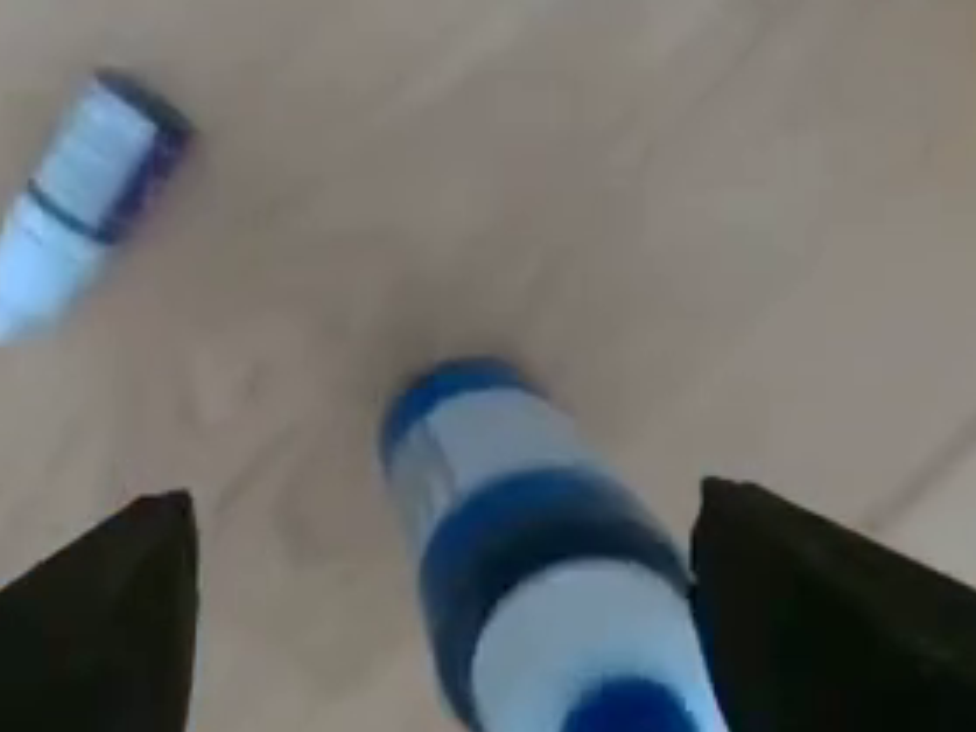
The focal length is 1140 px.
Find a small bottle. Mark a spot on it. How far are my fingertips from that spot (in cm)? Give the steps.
Where the fingertips would meet: pixel (436, 514), depth ≈ 11.0 cm
Small bottle: pixel (124, 131), depth ≈ 18.6 cm
Ahead = object depth − fingertip depth = 18.6 − 11.0 = 7.6 cm
Right of the fingertips ≈ -4.4 cm
Down from the fingertips ≈ -4.9 cm
Total distance = √(ahead² + right² + down²) = √(7.6² + (-4.4)² + (-4.9)²) = 10.1 cm
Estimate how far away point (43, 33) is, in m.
0.198
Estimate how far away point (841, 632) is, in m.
0.078
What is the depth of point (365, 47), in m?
0.202
